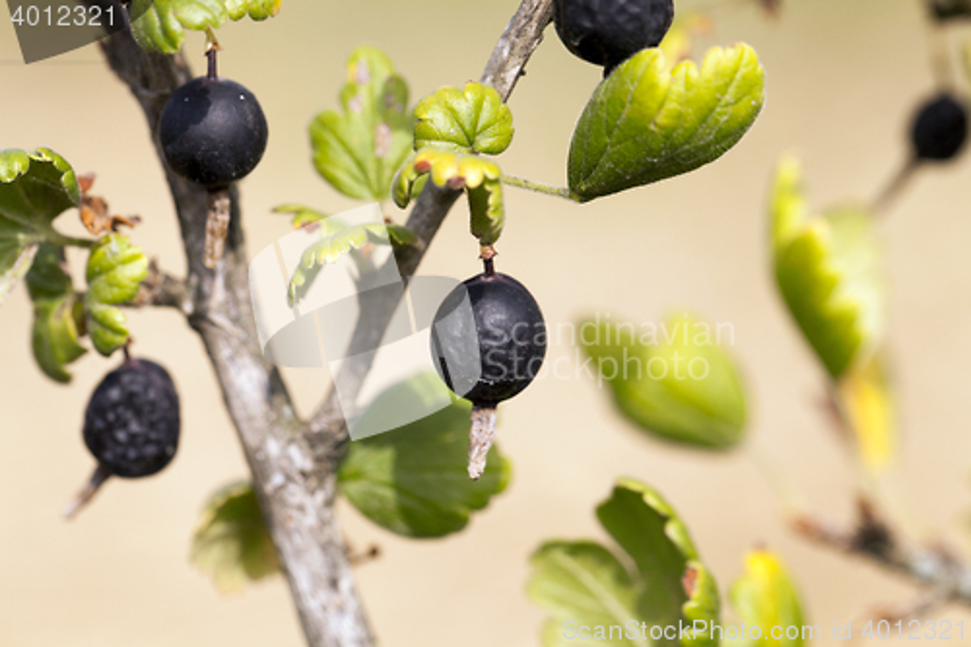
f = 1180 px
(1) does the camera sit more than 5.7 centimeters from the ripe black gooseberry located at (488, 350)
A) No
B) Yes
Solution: B
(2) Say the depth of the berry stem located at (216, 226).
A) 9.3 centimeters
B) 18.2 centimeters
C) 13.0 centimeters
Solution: C
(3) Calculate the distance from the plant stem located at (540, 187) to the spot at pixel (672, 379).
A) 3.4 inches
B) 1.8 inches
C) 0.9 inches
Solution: A
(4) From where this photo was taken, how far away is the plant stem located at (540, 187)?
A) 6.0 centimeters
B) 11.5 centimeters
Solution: B
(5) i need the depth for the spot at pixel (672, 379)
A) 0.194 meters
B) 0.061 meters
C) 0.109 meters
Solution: A
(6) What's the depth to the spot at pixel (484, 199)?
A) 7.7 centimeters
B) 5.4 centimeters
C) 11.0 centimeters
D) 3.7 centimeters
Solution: C
